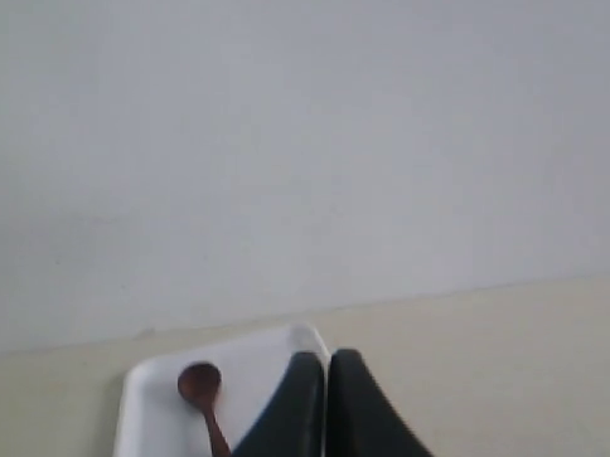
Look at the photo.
[request] distance from camera to point (x=149, y=374)?
[reply] roughly 0.631 metres
[request] How far is point (x=563, y=32) from point (x=23, y=448)?
[reply] roughly 0.622 metres
[request] How far do you reckon point (x=32, y=339) is from point (x=168, y=222)?
[reply] roughly 0.219 metres
[request] Which is closer: point (x=563, y=32), point (x=32, y=339)?
[reply] point (x=563, y=32)
[request] Compute the depth of point (x=252, y=286) in camera coordinates.
[reply] roughly 0.703 metres
[request] Looking at this photo, what's the depth of point (x=168, y=222)?
[reply] roughly 0.675 metres
